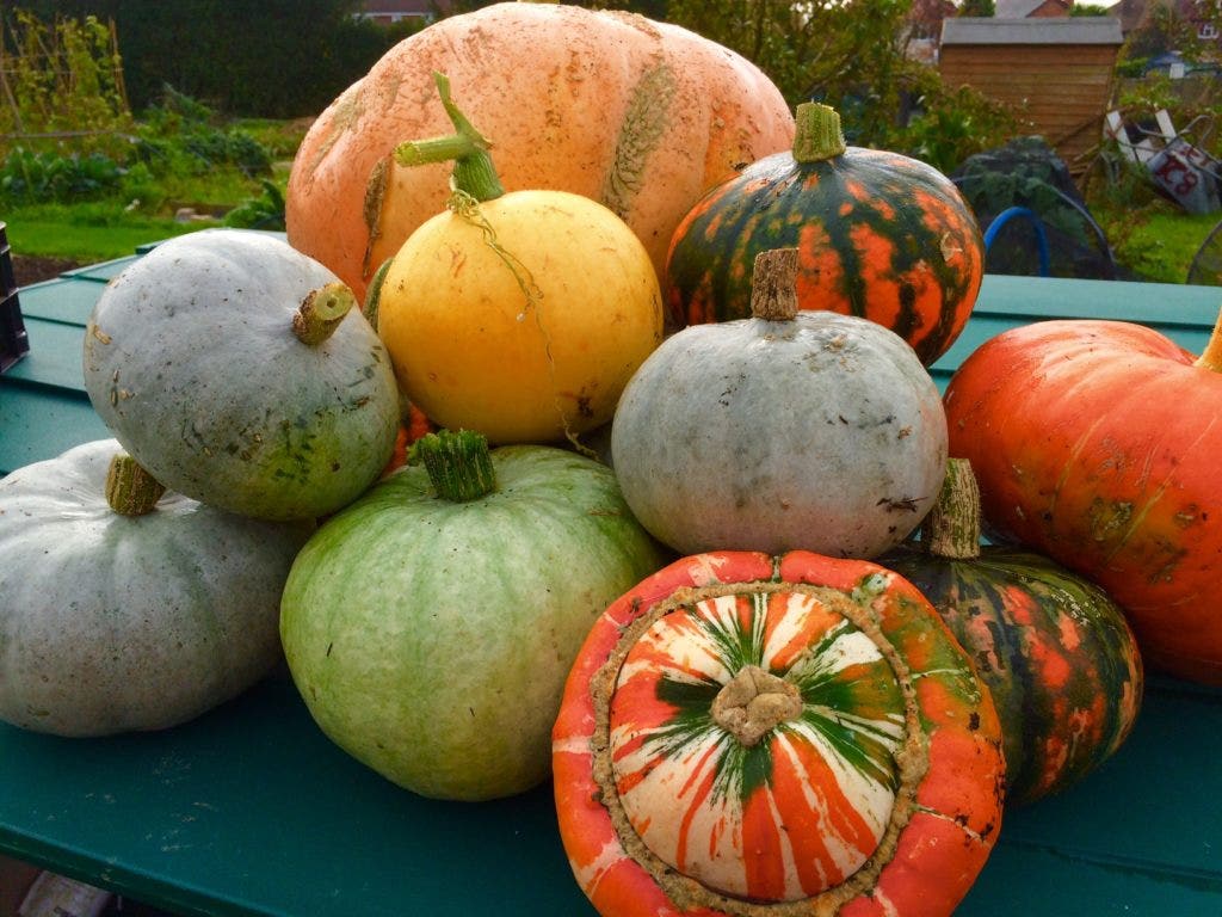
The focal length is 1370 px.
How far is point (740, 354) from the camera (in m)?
0.766
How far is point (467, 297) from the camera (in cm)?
83.8
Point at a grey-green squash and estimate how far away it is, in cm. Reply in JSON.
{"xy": [779, 430], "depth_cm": 74.1}
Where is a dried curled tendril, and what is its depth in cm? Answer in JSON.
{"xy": [524, 284], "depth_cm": 83.8}
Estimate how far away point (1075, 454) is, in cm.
80.3
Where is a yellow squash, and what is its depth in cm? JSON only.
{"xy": [516, 303], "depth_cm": 83.8}
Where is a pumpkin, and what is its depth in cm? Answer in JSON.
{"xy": [460, 610], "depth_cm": 74.9}
